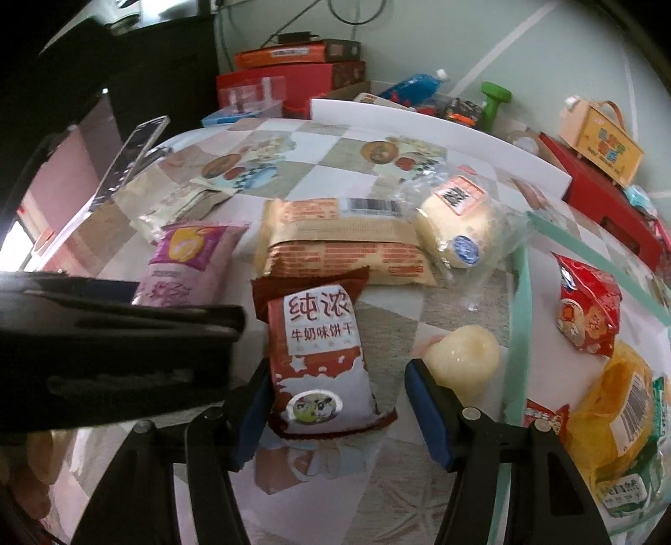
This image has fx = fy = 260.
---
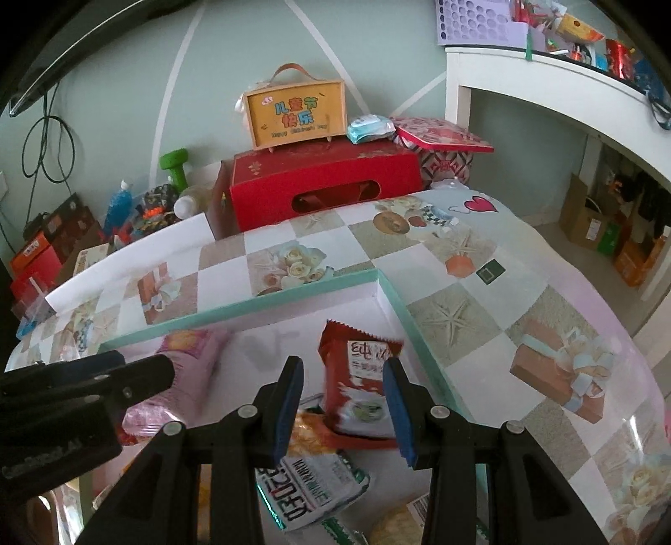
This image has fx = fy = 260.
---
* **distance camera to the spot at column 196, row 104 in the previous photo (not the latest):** 40 cm.
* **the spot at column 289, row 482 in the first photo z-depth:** 9 cm.
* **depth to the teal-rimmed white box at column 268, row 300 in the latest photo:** 20 cm.
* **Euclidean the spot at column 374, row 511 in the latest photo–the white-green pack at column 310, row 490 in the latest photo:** 4 cm.
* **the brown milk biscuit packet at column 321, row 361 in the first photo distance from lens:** 10 cm.
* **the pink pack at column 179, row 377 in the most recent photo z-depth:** 14 cm.
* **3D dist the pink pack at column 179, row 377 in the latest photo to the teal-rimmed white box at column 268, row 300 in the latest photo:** 9 cm.
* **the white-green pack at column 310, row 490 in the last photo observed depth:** 10 cm.
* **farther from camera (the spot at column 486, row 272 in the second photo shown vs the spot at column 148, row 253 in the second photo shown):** The spot at column 148, row 253 in the second photo shown.
